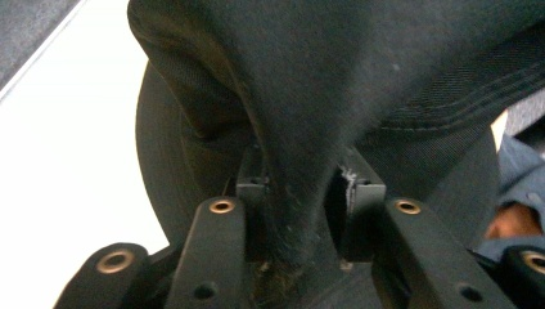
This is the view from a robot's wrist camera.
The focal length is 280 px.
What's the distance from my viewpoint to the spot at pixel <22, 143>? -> Around 35 centimetres
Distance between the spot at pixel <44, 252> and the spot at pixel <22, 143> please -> Around 14 centimetres
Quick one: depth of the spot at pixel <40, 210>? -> Around 33 centimetres
